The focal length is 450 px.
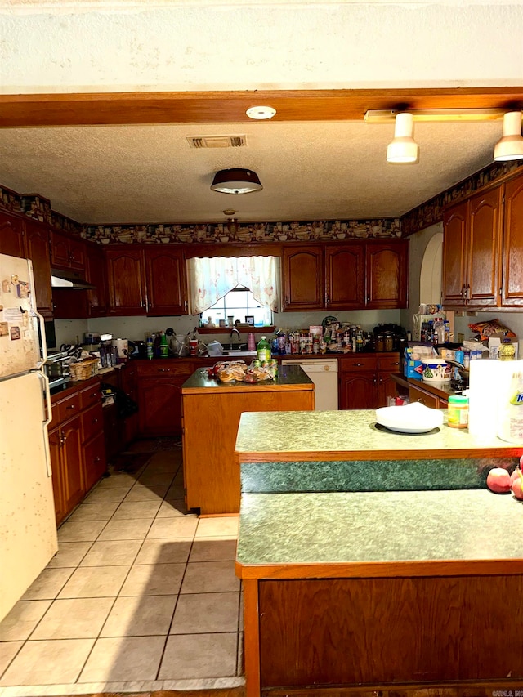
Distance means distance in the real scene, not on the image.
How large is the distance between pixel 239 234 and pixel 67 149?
2582 millimetres

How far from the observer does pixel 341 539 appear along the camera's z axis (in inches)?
49.2

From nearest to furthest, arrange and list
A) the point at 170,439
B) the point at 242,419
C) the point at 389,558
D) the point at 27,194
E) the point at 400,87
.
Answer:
1. the point at 389,558
2. the point at 400,87
3. the point at 242,419
4. the point at 27,194
5. the point at 170,439

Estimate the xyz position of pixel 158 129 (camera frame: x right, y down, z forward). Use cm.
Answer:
(-54, -115, 238)

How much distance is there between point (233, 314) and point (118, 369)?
1.67 metres

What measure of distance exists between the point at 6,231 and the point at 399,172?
2800 millimetres

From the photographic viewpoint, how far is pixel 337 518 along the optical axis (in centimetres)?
137

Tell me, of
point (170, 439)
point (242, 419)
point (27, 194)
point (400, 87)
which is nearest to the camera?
point (400, 87)

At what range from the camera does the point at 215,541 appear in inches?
113

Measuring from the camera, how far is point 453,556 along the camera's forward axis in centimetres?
115

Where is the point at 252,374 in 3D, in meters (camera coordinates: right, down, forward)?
(-0.06, 0.18, 3.21)

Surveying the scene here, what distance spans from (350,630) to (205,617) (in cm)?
116

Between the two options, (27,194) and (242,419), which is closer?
(242,419)

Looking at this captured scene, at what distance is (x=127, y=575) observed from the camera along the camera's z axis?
8.30 feet

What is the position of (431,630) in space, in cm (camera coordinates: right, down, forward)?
(47, 78, 126)

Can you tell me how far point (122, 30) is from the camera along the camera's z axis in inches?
52.2

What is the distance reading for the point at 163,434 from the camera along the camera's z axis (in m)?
5.11

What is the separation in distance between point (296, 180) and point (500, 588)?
9.77ft

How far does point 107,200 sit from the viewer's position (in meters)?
3.92

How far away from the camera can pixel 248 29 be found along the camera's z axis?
4.34ft

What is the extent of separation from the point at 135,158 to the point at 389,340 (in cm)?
337

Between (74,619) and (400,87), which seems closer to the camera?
(400,87)

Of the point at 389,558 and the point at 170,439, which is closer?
the point at 389,558
